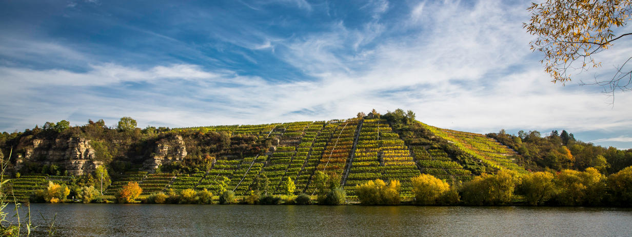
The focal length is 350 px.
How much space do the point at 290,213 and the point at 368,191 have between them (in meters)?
18.5

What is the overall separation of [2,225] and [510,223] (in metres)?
45.1

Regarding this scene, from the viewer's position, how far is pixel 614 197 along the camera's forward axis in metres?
58.2

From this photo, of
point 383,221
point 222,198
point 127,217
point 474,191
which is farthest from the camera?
point 222,198

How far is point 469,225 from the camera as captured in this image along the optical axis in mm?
40125

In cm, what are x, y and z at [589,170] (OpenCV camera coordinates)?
(4714, 890, 6028)

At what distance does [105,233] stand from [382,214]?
116 feet

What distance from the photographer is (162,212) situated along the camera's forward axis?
5919 centimetres

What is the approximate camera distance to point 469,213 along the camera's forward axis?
170ft

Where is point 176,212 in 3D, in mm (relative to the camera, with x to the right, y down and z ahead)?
(-23250, 15714, 58312)

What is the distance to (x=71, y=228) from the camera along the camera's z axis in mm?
41875

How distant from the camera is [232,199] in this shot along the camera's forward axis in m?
75.6

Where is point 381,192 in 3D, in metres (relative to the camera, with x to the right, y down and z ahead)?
(12.44, 14.00, 66.44)

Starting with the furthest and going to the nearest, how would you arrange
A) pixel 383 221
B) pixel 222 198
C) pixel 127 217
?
pixel 222 198 > pixel 127 217 > pixel 383 221

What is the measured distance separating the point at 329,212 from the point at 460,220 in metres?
19.7

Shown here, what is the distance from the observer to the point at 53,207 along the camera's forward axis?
67.5m

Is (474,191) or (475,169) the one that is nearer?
(474,191)

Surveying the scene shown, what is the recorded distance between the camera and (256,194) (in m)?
77.9

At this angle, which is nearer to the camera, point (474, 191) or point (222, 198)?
point (474, 191)

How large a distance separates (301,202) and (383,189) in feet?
57.0

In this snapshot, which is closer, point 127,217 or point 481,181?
point 127,217

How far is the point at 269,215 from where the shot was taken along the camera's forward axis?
5347 cm

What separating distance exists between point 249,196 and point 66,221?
115 feet
